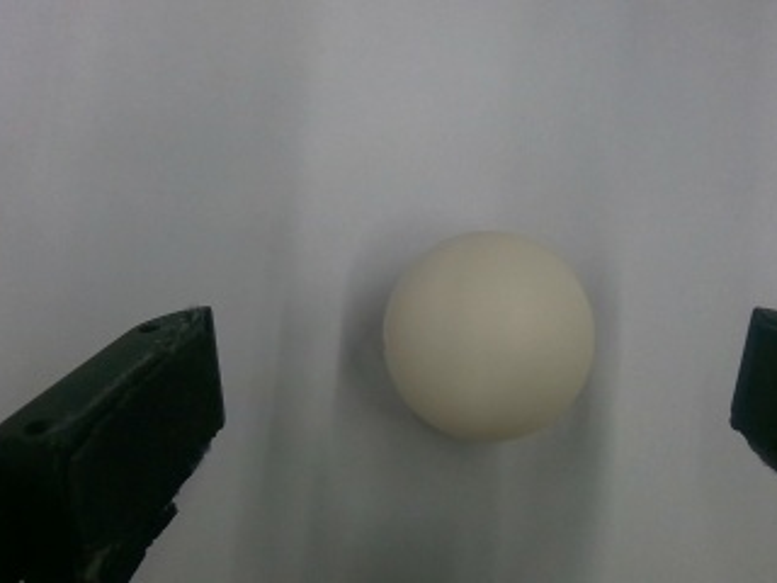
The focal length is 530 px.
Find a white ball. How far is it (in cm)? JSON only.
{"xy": [489, 326], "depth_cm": 8.9}
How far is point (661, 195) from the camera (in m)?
0.13
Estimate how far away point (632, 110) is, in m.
0.14
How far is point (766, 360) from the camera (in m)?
0.08
